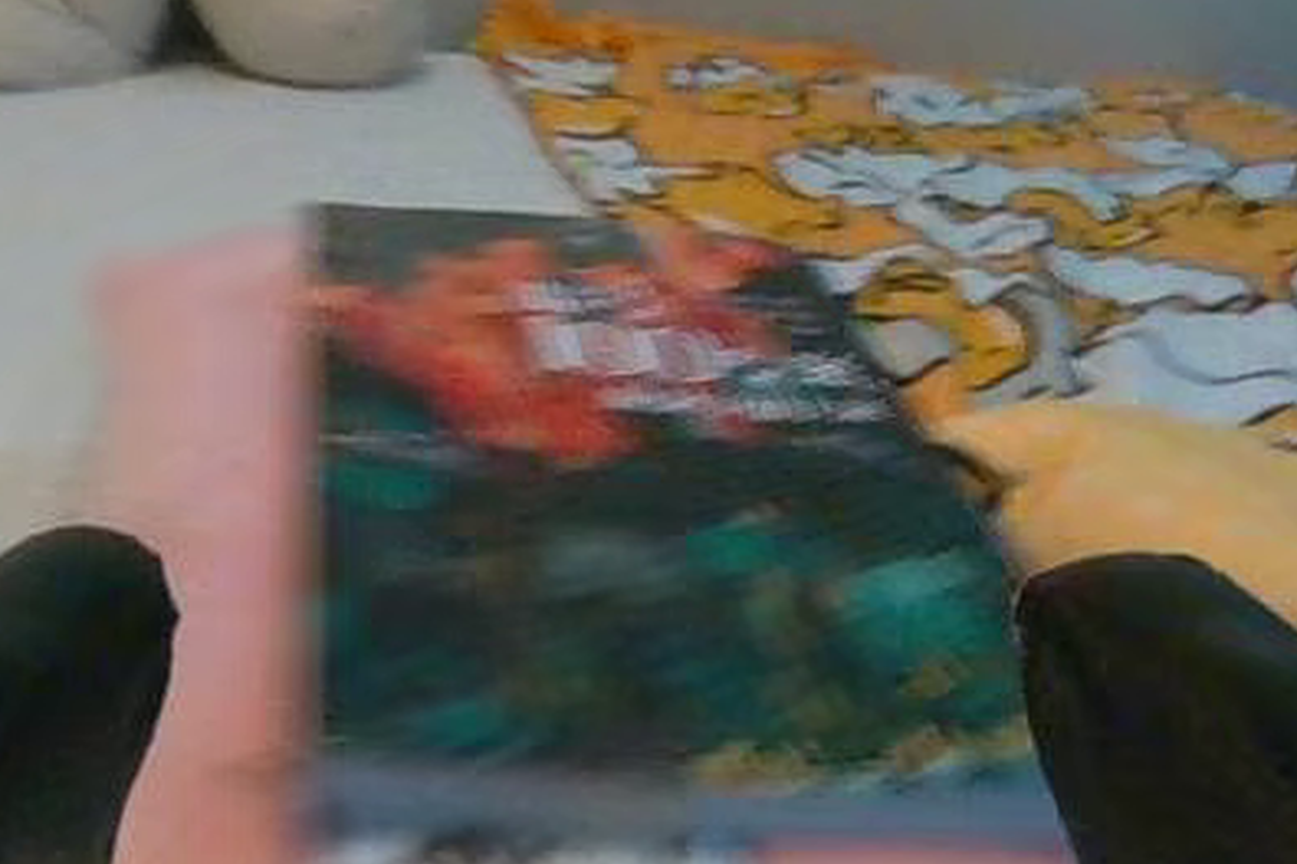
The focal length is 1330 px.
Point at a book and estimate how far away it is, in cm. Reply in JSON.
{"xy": [655, 579], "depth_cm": 24.1}
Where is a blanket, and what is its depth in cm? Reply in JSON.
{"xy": [1062, 254], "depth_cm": 78.7}
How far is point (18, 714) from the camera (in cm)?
7.3
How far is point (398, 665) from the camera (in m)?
0.218
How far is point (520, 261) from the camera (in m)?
0.337
